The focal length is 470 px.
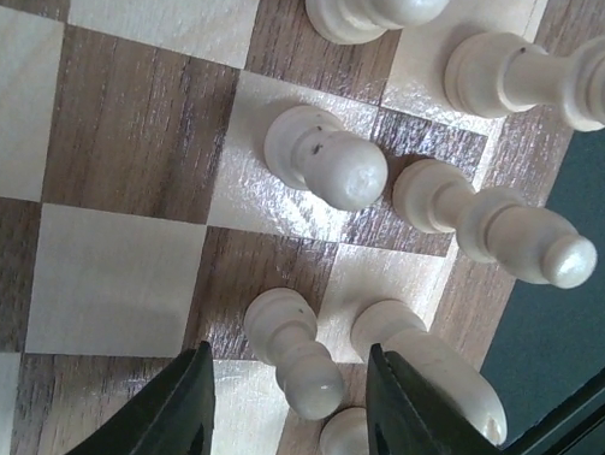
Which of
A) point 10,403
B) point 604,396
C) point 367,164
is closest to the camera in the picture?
point 367,164

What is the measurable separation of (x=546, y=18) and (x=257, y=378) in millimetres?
104

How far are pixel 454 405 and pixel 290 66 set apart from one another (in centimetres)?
6.8

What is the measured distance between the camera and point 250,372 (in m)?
0.109

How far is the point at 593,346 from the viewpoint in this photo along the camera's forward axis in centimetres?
19.0

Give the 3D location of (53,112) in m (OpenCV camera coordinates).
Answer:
(-0.042, -0.019, 0.077)

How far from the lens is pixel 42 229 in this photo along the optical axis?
83mm

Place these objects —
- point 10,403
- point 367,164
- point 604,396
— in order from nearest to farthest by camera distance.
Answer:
point 367,164 < point 10,403 < point 604,396

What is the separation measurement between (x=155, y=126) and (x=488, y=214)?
0.199ft

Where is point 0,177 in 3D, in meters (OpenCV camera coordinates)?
(-0.051, -0.008, 0.077)

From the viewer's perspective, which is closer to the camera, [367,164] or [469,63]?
[367,164]

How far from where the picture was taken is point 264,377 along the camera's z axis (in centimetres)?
11.1

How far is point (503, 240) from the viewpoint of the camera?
78 millimetres

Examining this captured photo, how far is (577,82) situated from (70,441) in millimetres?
117

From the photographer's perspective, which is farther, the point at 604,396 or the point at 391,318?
the point at 604,396

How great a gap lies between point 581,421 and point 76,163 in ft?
0.722

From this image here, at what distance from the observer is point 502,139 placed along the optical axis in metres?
0.111

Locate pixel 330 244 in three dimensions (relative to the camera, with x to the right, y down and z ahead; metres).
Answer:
(0.006, 0.004, 0.105)

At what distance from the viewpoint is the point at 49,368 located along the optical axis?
0.302 ft

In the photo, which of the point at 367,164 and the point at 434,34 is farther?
the point at 434,34

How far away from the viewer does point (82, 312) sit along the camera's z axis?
0.090 meters

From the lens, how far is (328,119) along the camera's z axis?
0.284 feet

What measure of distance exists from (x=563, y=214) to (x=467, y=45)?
89 mm
